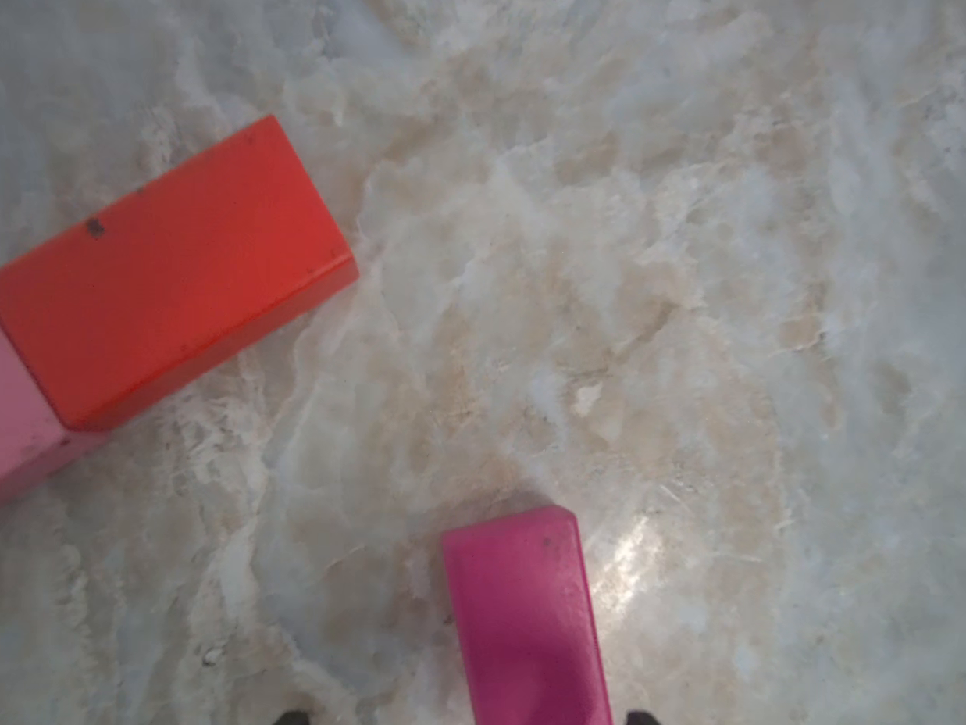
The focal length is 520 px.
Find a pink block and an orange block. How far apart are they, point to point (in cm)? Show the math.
Pink block: pixel (540, 708), depth ≈ 10.6 cm
Orange block: pixel (129, 304), depth ≈ 9.8 cm
Gap across the image ≈ 10.8 cm
Depth gap = 10.6 - 9.8 = 0.8 cm
Total distance = sqrt(gap across the image^2 + depth gap^2) = sqrt(10.8^2 + 0.8^2) = 10.8 cm
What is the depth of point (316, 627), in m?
0.12
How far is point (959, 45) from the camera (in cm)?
13.6
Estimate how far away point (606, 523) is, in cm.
12.6
